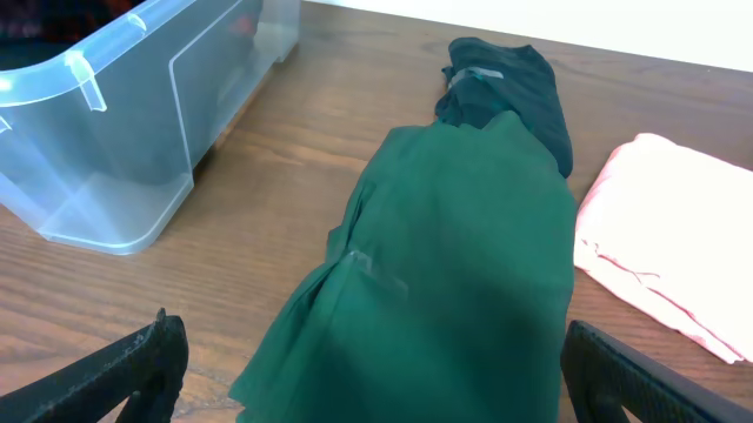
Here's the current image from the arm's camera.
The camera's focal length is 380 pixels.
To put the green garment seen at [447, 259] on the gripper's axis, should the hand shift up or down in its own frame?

down

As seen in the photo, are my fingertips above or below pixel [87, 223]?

Below

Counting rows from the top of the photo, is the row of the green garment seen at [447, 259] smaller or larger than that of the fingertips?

Smaller

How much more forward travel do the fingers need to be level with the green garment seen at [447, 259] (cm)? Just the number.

11.9

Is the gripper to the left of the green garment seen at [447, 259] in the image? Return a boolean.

True

